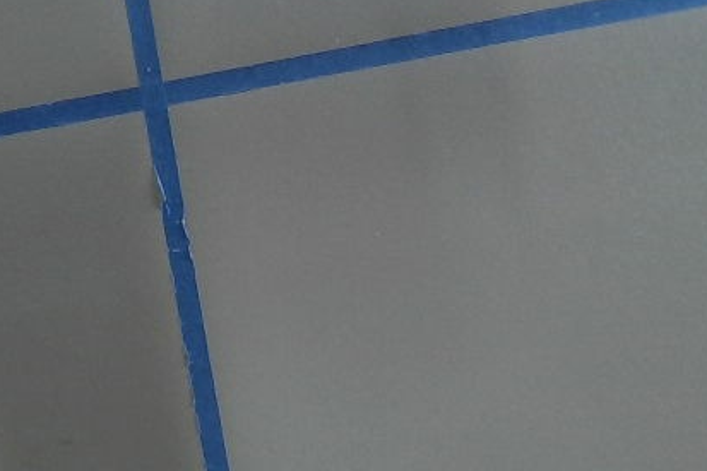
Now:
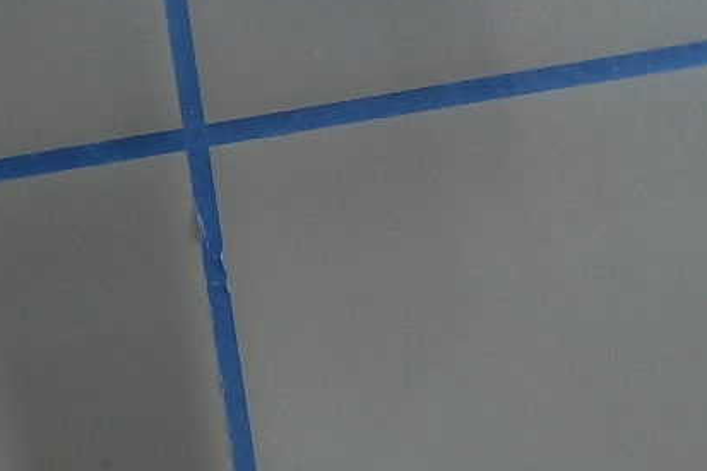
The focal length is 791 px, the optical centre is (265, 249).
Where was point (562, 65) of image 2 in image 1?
[540, 12]
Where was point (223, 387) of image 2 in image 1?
[188, 359]
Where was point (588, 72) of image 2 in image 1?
[567, 19]
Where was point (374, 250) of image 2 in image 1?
[343, 212]
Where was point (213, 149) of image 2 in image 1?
[171, 109]
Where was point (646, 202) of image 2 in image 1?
[629, 156]
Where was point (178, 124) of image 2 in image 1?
[134, 82]
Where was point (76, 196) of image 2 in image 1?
[28, 160]
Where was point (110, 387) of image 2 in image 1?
[70, 362]
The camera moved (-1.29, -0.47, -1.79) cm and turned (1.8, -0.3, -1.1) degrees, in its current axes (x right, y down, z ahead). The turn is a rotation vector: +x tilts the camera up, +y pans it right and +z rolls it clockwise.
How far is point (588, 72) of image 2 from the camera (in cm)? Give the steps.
In image 1: (567, 19)
Lens distortion: small
With the camera's turn undone = (567, 19) rotated by (-1.8, 0.3, 1.1) degrees = (573, 51)
Disparity in y = 51 − 72 = -21 px
Pixels from centre = 51 − 249 = -198 px
Depth = (focal length × move down − pixels from centre × move ahead) / disparity = (791 × (-0.47) − (-198) × (-1.79)) / (-21) = (-371.77 − 354.42) / (-21) = -726.19 / (-21) = 34.6 cm
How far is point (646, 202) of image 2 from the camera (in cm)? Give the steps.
In image 1: (629, 156)
Lens distortion: small
With the camera's turn undone = (629, 156) rotated by (-1.8, 0.3, 1.1) degrees = (634, 188)
Disparity in y = 188 − 202 = -14 px
Pixels from centre = 188 − 249 = -61 px
Depth = (focal length × move down − pixels from centre × move ahead) / disparity = (791 × (-0.47) − (-61) × (-1.79)) / (-14) = (-371.77 − 109.19) / (-14) = -480.96 / (-14) = 34.4 cm
